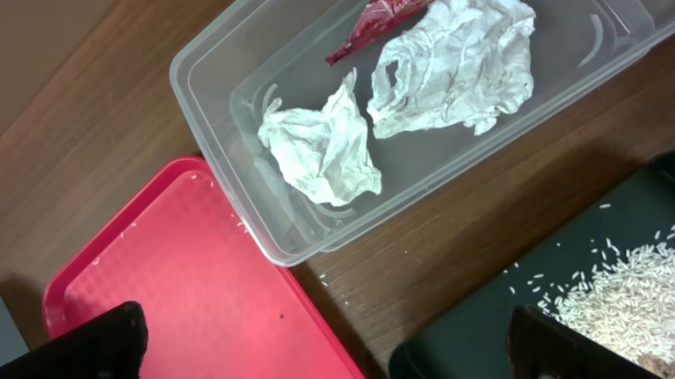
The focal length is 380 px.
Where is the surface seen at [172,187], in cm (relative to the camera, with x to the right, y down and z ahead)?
(-17.9, -0.3, 40.0)

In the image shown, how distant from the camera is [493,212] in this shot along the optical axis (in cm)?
31.6

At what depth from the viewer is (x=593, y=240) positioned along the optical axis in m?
0.294

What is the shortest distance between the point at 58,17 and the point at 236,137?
27.0 centimetres

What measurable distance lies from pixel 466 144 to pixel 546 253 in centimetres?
10.7

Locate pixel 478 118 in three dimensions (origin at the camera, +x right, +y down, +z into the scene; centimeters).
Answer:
(11.4, -5.7, 30.7)

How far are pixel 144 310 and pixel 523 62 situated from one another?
44.2 cm

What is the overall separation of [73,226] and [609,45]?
0.570 metres

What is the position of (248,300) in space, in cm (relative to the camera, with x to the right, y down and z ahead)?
(-8.9, 11.1, 37.5)

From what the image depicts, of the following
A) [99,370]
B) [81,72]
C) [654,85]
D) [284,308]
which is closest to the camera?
[99,370]

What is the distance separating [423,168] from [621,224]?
0.498 feet

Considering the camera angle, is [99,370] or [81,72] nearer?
[99,370]

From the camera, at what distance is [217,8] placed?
0.389 meters

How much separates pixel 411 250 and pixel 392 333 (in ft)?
0.248

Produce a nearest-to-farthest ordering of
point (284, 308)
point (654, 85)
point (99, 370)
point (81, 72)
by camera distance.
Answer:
point (99, 370) < point (654, 85) < point (284, 308) < point (81, 72)

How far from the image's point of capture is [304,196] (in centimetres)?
35.4

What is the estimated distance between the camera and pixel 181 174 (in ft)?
1.298

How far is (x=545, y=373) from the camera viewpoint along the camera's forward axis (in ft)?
0.269

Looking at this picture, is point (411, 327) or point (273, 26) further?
point (411, 327)

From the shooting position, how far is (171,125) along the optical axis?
0.404 metres

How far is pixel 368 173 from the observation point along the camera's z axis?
329mm

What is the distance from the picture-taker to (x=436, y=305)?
32.7 cm

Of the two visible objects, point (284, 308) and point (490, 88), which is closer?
point (490, 88)
